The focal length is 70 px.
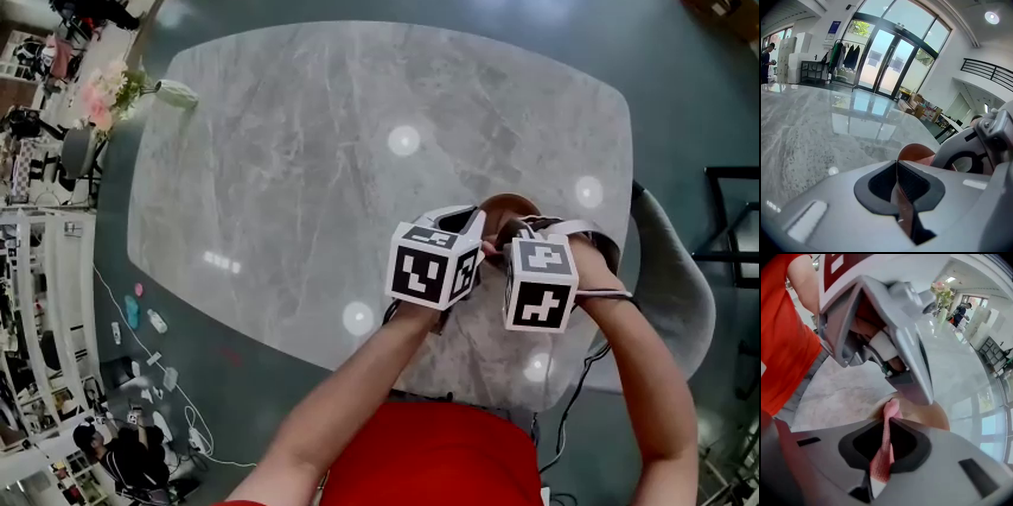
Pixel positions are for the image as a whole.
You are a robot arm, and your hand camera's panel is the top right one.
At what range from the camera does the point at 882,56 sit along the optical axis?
2049mm

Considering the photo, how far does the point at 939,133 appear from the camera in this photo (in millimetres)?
1104

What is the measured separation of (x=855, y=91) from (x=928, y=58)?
123.45 inches

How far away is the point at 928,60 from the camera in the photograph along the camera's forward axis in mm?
2172

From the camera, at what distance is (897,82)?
2.681 m

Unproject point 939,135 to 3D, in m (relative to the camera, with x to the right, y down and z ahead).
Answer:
(0.913, 0.175, 1.115)

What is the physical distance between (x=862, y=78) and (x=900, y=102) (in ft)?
5.525

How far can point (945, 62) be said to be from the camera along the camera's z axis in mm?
1956

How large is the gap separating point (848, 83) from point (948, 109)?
17.411 ft

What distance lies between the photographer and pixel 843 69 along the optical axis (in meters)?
2.161

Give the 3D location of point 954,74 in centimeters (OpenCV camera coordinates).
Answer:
(310.2, -244.4, 226.0)

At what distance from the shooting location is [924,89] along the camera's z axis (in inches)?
108.15

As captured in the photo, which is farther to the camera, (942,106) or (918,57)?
(942,106)

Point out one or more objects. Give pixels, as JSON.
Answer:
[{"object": "bowl", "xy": [915, 152]}]

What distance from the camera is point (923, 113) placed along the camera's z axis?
8.990 ft

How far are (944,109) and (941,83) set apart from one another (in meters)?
1.670

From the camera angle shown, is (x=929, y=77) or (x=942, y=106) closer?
(x=929, y=77)
